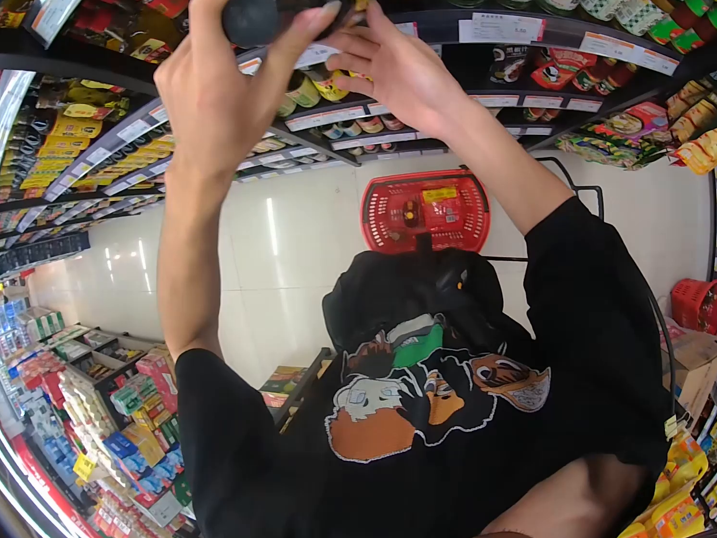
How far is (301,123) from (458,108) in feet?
1.581

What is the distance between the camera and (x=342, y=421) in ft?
0.813

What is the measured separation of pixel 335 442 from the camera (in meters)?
0.224

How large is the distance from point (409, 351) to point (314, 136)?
728 millimetres

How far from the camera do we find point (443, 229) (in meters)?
1.241

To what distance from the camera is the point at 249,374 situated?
154.6cm

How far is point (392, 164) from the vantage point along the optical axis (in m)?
1.272

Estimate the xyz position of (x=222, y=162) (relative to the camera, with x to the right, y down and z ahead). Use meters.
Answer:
(-0.091, -0.068, 0.171)

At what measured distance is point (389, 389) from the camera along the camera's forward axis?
287 millimetres

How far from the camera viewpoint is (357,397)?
0.281m

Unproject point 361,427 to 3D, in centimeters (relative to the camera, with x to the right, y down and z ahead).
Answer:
(0.1, 14.1, 23.8)

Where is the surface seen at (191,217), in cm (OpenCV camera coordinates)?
(-12.8, -3.7, 19.9)

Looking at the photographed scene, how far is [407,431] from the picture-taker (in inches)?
8.72

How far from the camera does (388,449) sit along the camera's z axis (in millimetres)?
209

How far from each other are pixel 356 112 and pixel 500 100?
0.320 meters
